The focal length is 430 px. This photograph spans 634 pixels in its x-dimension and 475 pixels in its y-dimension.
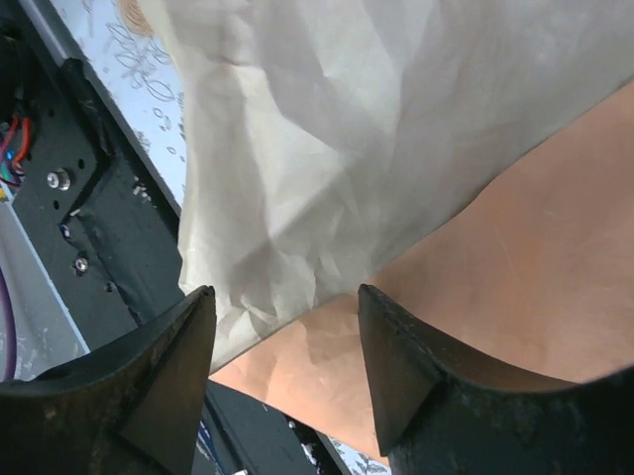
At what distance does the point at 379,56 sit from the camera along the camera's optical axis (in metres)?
0.14

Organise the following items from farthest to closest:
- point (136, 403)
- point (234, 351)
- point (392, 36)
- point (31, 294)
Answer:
point (31, 294)
point (234, 351)
point (392, 36)
point (136, 403)

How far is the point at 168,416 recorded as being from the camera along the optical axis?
0.09 m

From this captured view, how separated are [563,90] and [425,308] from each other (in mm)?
82

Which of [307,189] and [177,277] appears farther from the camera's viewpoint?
[177,277]

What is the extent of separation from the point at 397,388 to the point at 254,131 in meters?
0.10

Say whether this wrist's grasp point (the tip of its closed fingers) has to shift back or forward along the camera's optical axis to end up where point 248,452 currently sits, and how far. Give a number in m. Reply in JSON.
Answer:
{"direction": "forward", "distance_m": 0.077}

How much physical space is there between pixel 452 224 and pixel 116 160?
0.19 meters

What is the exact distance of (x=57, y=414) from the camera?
1.90 inches

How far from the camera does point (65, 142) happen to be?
0.24 metres

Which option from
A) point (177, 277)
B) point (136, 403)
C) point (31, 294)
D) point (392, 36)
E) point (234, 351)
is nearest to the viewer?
point (136, 403)

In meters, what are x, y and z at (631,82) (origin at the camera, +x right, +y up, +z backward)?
(0.091, 0.045, -0.130)

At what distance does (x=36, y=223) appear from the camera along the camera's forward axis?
28.5cm

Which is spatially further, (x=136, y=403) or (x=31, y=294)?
(x=31, y=294)

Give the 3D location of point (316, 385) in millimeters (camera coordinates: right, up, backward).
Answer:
(-1, -61, -175)

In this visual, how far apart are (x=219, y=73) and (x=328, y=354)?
114 mm

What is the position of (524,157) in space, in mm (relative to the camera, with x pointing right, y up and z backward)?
(67, 26, -142)

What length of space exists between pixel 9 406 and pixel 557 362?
15.7 cm

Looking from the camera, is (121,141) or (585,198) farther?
(121,141)

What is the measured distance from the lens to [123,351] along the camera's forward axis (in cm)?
8.7

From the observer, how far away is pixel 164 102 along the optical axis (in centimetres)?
21.7

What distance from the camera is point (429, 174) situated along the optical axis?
0.482 feet

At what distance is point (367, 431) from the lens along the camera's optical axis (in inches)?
6.76

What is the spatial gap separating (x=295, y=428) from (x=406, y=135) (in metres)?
0.15

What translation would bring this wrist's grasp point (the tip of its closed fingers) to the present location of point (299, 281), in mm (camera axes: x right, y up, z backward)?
(4, 4, -10)

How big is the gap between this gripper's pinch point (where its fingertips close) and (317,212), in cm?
3.1

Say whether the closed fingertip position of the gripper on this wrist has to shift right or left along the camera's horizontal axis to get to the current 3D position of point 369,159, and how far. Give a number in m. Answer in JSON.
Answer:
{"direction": "right", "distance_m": 0.028}
